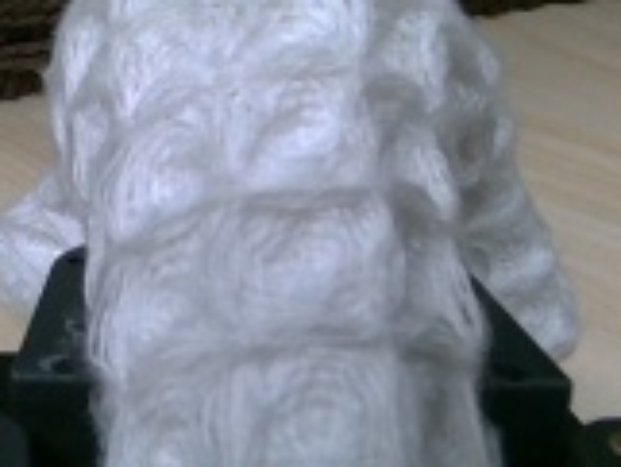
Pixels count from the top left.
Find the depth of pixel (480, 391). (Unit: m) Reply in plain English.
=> The distance from the camera to pixel (480, 391) is 0.076 m.
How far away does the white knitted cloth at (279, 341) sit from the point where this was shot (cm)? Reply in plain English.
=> Relative to the camera, the white knitted cloth at (279, 341) sits at a depth of 6.5 cm.
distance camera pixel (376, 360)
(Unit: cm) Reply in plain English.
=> The distance between the lens and pixel (376, 360) is 6.5 cm.
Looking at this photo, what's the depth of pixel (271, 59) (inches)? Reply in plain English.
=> Pixel (271, 59) appears at a camera distance of 3.0 in.
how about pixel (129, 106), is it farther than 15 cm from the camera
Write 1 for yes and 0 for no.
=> 0
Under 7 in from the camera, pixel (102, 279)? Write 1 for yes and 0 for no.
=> 1
